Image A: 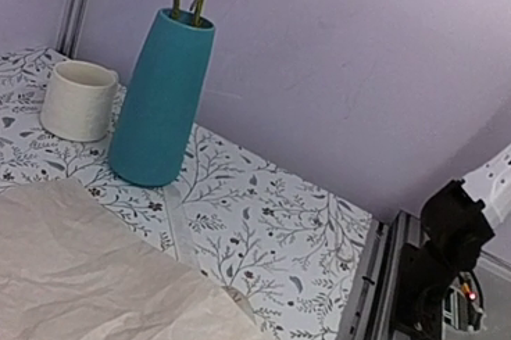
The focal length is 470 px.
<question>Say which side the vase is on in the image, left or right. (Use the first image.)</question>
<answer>left</answer>
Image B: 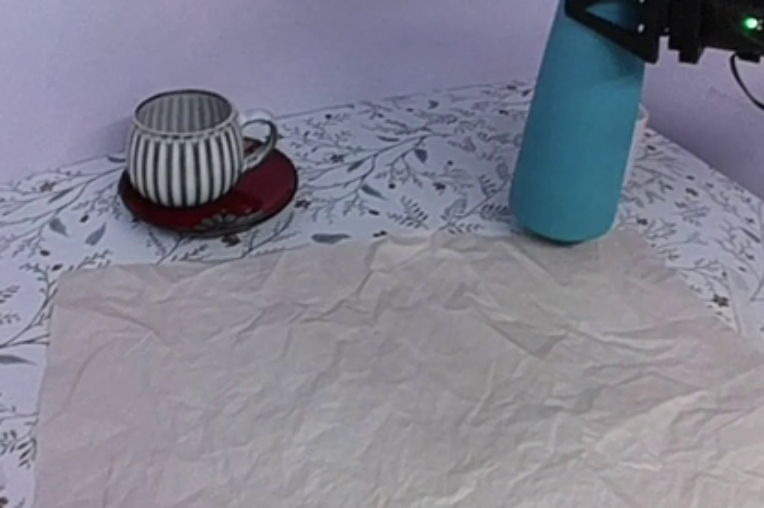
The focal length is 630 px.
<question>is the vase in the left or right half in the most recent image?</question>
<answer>right</answer>
